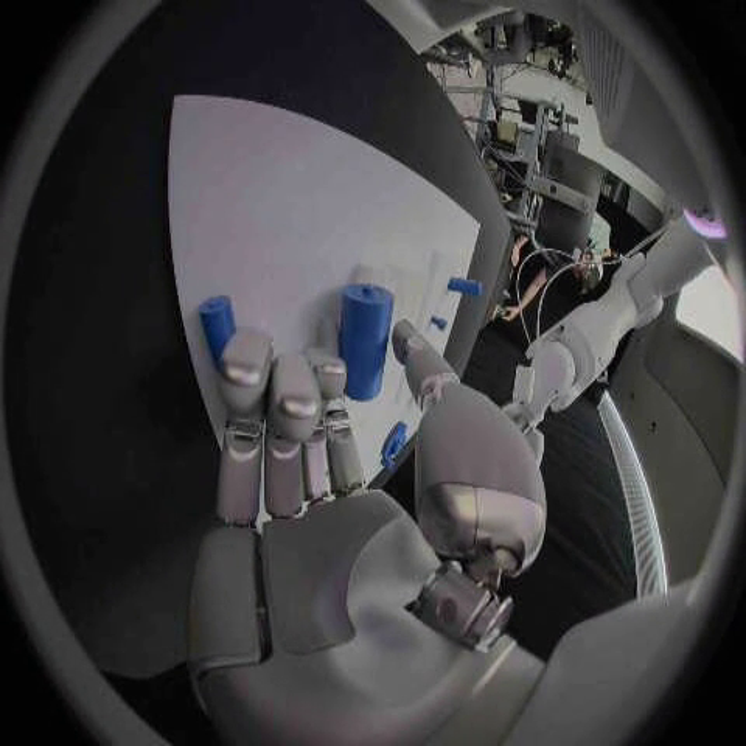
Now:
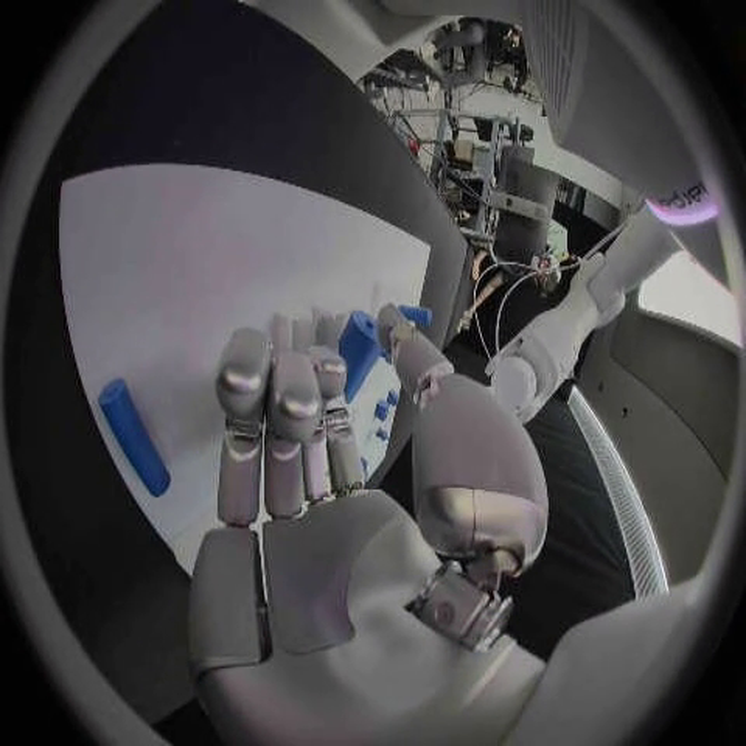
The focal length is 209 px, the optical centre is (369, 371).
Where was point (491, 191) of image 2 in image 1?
[535, 176]
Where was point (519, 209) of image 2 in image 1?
[563, 197]
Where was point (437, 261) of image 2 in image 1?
[485, 239]
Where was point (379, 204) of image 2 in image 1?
[438, 175]
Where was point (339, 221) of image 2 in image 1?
[404, 185]
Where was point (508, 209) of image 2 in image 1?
[552, 196]
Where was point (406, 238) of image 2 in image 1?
[458, 212]
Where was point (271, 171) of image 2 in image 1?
[350, 129]
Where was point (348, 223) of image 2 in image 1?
[412, 188]
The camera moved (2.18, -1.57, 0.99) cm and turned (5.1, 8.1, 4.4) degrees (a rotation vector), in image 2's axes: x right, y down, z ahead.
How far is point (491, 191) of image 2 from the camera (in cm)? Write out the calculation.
In image 1: (535, 176)
Lens distortion: too large to triangulate
Estimated depth ~ 89.5 cm
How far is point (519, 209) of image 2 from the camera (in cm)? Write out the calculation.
In image 1: (563, 197)
Lens distortion: too large to triangulate
Estimated depth ~ 82.6 cm
